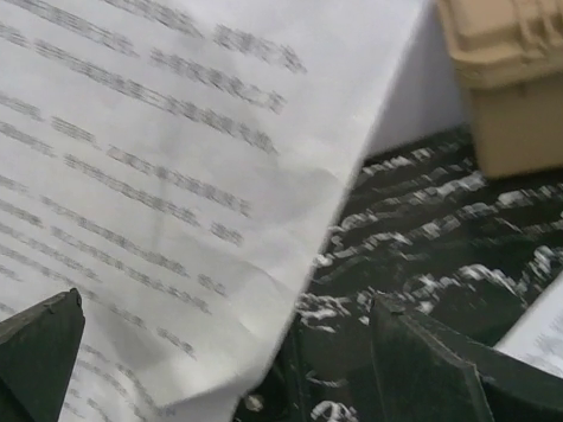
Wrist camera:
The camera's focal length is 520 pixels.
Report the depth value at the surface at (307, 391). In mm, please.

It's roughly 529 millimetres from the lens.

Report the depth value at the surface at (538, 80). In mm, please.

It's roughly 556 millimetres from the lens.

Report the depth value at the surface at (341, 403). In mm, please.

It's roughly 506 millimetres from the lens.

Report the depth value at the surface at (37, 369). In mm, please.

It's roughly 111 millimetres from the lens.

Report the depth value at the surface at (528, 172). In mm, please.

It's roughly 665 millimetres from the lens.

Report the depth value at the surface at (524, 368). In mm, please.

It's roughly 89 millimetres from the lens.

